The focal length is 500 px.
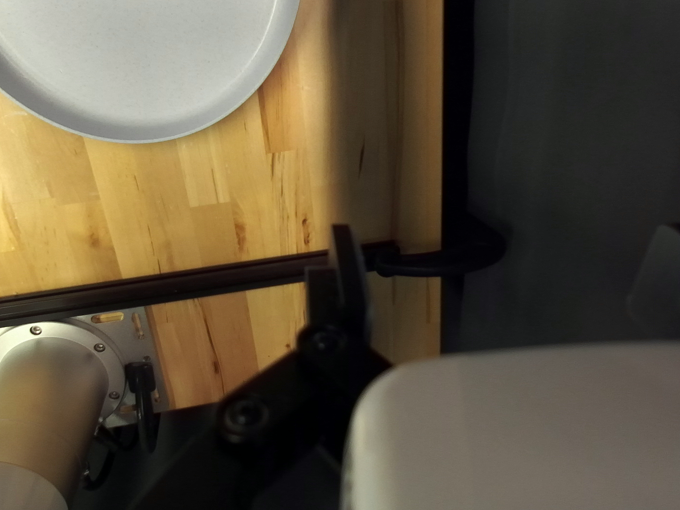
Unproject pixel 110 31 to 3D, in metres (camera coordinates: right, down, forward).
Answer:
(-0.167, -0.162, 0.348)

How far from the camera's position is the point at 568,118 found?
0.408 meters

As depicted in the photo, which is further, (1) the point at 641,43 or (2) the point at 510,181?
(2) the point at 510,181

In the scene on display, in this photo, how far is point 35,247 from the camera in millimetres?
400

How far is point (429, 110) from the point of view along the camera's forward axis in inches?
16.65

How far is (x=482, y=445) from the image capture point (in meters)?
0.067

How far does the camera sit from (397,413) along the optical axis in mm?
72

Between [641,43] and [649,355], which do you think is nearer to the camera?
[649,355]

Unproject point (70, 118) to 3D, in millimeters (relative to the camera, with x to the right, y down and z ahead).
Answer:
(-200, -101, 355)

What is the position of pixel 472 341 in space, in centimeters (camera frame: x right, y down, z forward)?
(15.2, 10.0, 59.6)

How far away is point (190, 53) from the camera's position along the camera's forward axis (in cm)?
36.6

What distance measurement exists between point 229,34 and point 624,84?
0.279 metres

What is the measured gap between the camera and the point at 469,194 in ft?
1.790

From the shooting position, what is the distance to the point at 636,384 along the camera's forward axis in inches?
3.01

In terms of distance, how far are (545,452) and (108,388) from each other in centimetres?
44.6

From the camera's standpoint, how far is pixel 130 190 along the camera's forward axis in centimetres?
39.9

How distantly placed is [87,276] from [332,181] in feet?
0.752

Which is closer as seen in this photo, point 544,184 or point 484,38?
point 544,184

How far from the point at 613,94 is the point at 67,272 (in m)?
0.446

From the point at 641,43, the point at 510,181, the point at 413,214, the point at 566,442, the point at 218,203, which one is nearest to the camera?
the point at 566,442

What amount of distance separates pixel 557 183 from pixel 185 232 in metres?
0.314

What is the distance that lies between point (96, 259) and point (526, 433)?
0.420m

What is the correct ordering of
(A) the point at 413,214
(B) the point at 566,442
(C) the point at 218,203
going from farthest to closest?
(A) the point at 413,214, (C) the point at 218,203, (B) the point at 566,442
